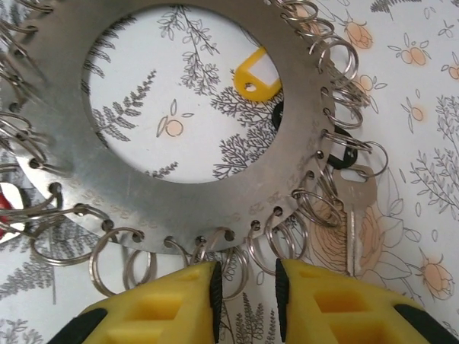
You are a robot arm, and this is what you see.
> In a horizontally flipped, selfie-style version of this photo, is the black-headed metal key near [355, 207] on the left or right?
left
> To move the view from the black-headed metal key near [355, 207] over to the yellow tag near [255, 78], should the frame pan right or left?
left
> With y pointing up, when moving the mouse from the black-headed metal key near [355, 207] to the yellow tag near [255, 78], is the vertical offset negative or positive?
positive
